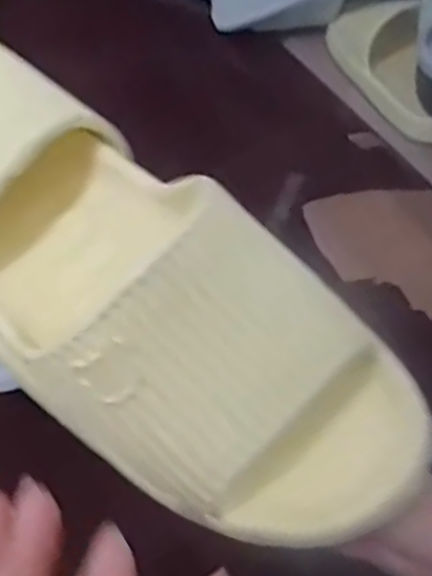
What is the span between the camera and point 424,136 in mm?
687

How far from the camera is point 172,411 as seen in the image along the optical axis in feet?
0.782

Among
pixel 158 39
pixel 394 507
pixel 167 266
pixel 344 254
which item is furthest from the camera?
pixel 158 39

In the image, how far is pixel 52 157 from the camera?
29.0 centimetres

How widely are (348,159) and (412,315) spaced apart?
0.692 ft

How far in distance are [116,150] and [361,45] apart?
20.53 inches

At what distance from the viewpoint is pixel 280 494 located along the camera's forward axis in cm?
25.8

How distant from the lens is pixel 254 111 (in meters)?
0.735

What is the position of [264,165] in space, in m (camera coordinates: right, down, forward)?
(0.046, -0.121, 0.708)

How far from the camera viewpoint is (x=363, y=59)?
74.1cm

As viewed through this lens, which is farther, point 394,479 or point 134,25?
point 134,25

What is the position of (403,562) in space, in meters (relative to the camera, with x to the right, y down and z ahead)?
(0.084, 0.125, 0.304)

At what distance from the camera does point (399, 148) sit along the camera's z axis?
2.258 feet

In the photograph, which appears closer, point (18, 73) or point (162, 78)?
point (18, 73)

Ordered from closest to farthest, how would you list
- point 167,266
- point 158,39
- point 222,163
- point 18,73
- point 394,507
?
point 167,266 < point 394,507 < point 18,73 < point 222,163 < point 158,39

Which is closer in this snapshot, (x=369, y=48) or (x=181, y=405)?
(x=181, y=405)

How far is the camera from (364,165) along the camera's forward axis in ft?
2.223

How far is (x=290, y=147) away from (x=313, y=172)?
0.035 m

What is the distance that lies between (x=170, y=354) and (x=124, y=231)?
2.97 inches

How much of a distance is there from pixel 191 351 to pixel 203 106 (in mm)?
558

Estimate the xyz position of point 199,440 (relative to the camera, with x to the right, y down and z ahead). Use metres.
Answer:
(-0.006, 0.056, 0.241)

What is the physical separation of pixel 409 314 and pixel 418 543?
25.4 centimetres

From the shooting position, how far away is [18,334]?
0.270m
